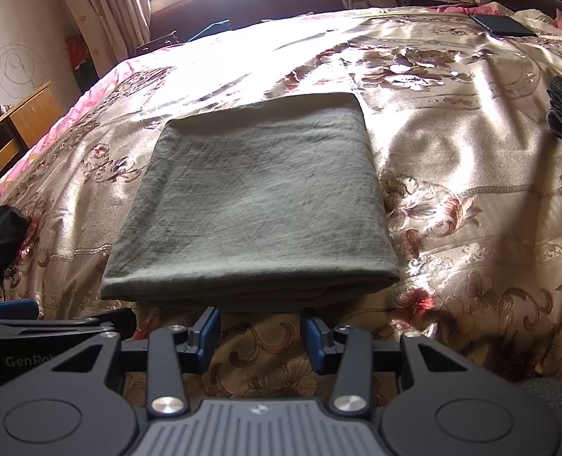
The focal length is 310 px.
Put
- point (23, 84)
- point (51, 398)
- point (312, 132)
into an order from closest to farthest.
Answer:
1. point (51, 398)
2. point (312, 132)
3. point (23, 84)

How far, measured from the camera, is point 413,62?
1.339 ft

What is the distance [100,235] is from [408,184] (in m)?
0.285

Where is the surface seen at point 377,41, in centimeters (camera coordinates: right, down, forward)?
(19.9, -37.5, 52.3)

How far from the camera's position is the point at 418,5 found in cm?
136.2

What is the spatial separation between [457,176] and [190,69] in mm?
665

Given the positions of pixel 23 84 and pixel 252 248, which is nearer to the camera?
pixel 252 248

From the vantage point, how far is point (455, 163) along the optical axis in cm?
22.4

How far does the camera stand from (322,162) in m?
0.220

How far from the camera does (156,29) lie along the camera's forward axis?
1807 mm

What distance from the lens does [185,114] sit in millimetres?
436

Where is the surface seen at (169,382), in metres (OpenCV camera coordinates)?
(-0.025, 0.035, 0.060)

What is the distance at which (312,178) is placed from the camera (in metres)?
0.211

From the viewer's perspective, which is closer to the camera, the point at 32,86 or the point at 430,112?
the point at 430,112

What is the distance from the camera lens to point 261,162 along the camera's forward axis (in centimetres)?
25.1

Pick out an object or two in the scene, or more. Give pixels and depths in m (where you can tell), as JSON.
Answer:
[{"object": "flat rectangle", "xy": [258, 198], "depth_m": 0.218}, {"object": "dark phone-like slab", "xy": [501, 24]}]

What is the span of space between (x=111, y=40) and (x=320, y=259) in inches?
97.24

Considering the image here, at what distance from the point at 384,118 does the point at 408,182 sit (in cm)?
10.1
